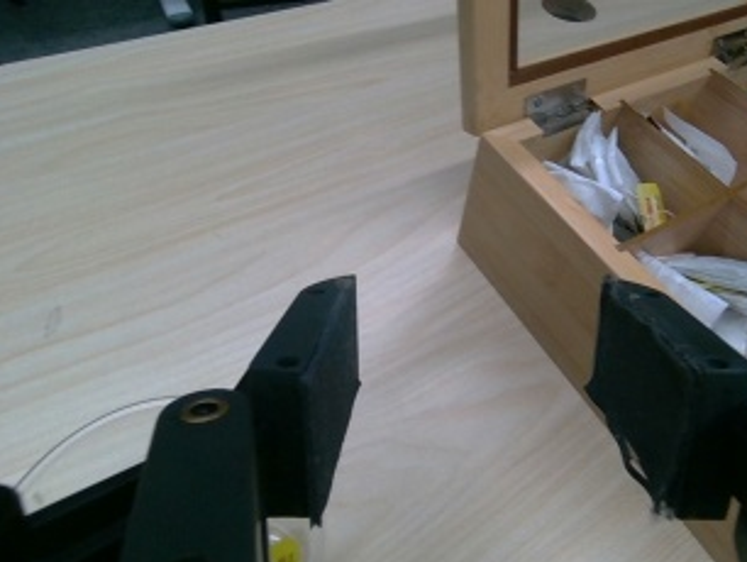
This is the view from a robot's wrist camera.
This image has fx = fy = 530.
Horizontally, relative to the metal hinge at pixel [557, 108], is the box at pixel [677, 54] left or right in the picture?
A) right
B) left
A) right
Which side of the image should the lid move toward to become horizontally centred?
A) right
B) left
B) left
From what you can see, is the metal hinge narrow enough to fit between fingers opened to 4 centimeters?
A) No
B) Yes
B) Yes
